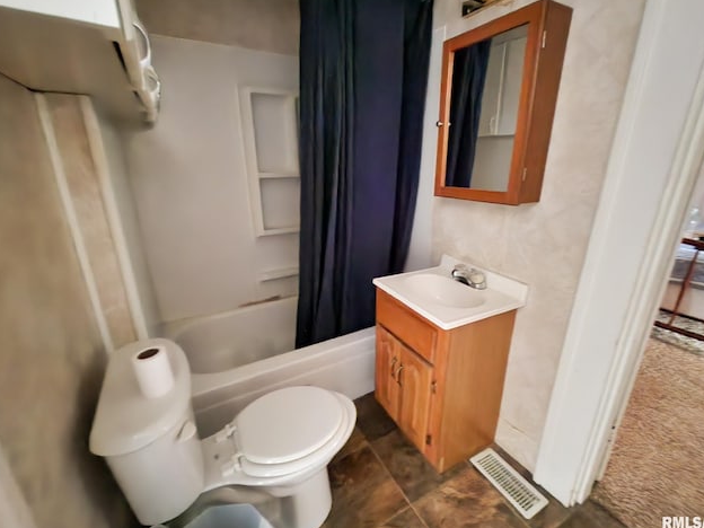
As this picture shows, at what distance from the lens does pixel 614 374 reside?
1009 mm

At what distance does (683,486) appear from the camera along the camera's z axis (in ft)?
4.15

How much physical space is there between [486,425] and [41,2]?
1.82 metres

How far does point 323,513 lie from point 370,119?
1716 millimetres

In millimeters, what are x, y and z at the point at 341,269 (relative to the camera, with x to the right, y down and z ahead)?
(-57, 27, 1655)

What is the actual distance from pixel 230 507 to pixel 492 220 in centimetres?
144

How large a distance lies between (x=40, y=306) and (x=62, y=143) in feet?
1.85

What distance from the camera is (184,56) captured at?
5.07 ft

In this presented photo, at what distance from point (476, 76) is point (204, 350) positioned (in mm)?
2033

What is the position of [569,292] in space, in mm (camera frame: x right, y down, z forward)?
(795, 105, 1094)

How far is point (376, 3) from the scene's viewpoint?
1.35 metres

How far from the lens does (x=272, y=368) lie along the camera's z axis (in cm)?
137

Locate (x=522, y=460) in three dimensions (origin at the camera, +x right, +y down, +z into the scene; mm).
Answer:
(779, 895, 1363)

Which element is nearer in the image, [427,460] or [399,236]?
[427,460]

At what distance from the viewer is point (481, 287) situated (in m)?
1.36

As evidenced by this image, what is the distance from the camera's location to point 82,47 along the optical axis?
1.83 ft

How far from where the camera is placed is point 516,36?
106cm

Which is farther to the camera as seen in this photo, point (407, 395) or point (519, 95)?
point (407, 395)

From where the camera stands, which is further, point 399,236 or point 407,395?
point 399,236

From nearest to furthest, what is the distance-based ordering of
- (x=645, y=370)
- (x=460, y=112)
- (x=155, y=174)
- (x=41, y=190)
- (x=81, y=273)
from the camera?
(x=41, y=190) → (x=81, y=273) → (x=460, y=112) → (x=155, y=174) → (x=645, y=370)

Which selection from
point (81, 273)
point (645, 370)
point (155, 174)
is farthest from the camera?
point (645, 370)

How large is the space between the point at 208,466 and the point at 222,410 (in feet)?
1.09

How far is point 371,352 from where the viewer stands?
5.49ft
